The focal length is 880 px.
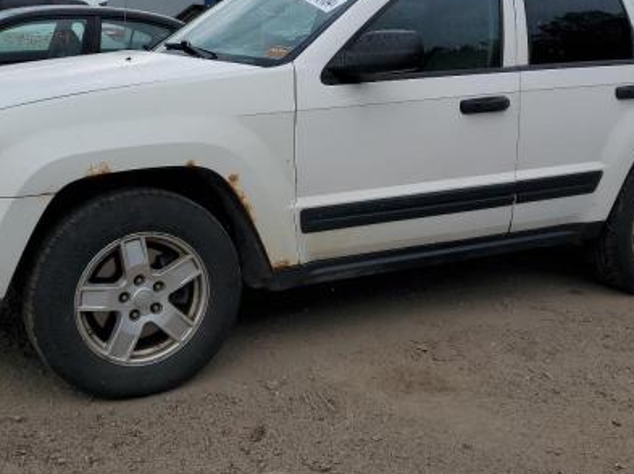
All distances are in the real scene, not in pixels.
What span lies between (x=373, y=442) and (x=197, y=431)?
627 mm

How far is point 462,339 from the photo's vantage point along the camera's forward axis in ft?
13.5

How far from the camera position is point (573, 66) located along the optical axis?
4269mm

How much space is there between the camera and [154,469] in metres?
2.91

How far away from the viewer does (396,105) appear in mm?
3724

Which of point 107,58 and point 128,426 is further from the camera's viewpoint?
point 107,58

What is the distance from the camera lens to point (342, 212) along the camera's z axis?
367cm

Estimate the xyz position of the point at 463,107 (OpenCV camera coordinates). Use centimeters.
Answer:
(65, -58, 390)

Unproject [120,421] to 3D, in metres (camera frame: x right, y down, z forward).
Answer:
(-0.72, 0.67, 3.20)

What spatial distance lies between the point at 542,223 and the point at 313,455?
75.0 inches

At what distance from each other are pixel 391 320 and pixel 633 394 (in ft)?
3.86

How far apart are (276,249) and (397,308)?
112 centimetres

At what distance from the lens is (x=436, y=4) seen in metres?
3.93

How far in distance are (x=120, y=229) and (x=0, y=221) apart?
0.42 meters

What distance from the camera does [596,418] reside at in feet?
11.1

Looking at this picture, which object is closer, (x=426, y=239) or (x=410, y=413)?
(x=410, y=413)

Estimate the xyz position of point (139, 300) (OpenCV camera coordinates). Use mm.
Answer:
(-667, 239, 3291)

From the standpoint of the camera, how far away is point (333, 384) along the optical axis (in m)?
3.59

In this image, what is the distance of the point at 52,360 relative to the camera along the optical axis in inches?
125

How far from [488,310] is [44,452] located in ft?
7.85

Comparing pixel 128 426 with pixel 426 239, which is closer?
pixel 128 426
